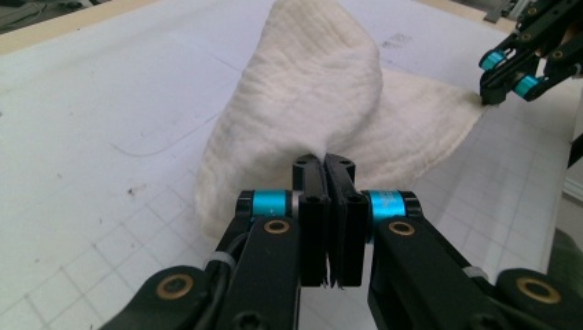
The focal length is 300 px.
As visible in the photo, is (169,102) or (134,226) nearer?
(134,226)

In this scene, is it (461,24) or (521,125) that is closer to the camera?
(521,125)

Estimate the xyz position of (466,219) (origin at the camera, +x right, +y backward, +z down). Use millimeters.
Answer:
(132, -223, 41)

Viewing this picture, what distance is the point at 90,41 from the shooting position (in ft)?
1.112

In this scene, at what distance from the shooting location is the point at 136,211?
0.209 meters

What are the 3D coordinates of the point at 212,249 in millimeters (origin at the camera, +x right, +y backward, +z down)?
(-52, -195, 55)

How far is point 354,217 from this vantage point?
7.7cm

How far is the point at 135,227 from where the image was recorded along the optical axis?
201 mm

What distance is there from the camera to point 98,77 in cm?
30.0

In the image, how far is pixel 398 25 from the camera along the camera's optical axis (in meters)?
0.416

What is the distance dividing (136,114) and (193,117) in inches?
2.00

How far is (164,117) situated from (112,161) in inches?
2.34

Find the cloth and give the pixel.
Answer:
(310, 88)

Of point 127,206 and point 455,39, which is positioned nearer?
point 127,206

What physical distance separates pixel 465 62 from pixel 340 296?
33.1 centimetres

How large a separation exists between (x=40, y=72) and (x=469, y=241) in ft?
1.370

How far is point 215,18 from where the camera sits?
39.4cm

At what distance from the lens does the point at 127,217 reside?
20.5cm
